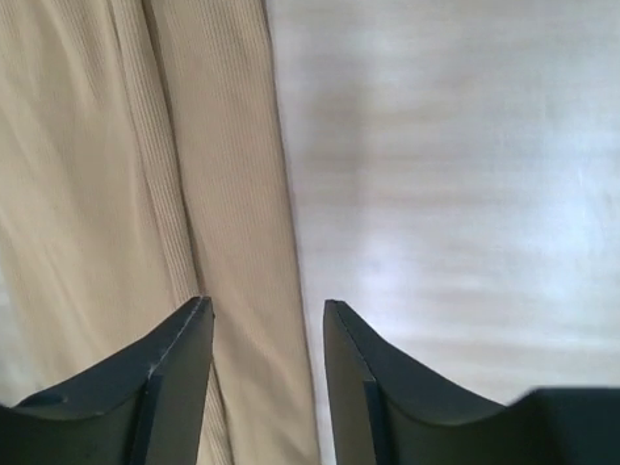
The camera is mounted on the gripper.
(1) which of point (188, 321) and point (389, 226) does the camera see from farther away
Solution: point (389, 226)
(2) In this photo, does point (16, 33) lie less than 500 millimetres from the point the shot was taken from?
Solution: yes
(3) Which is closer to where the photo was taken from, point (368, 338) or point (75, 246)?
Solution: point (368, 338)
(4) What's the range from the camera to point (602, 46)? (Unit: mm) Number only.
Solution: 178
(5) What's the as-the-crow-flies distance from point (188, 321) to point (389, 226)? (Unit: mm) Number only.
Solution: 114
